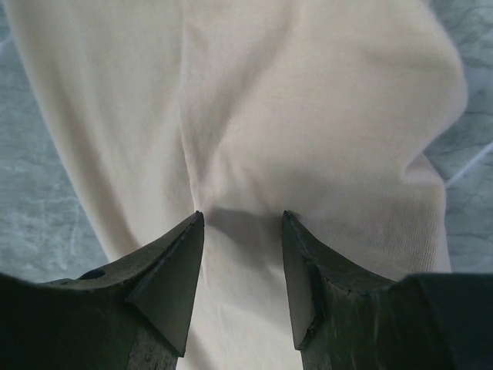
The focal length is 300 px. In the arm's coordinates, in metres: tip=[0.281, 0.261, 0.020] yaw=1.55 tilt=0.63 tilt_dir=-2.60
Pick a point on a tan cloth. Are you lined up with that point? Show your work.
Tan cloth: at (239, 111)
Spot straight below the gripper: (249, 212)
Error right in the picture ≈ -0.005 m
Error up in the picture ≈ 0.052 m
Picture right, in the arm's axes = (cos(yaw), sin(yaw)) = (cos(1.55), sin(1.55)) = (0.021, 1.000)
Picture up, in the arm's axes = (-sin(yaw), cos(yaw)) = (-1.000, 0.021)
Move = error right × picture right + error up × picture up = -0.005 × (0.021, 1.000) + 0.052 × (-1.000, 0.021) = (-0.052, -0.004) m
Goal = tip + move = (0.281, 0.261) + (-0.052, -0.004) = (0.229, 0.257) m
Distance to move = √((-0.052)² + (-0.004)²) = 0.052 m
Lined up (within 0.02 m)? 0.052 ≥ 0.02, so no
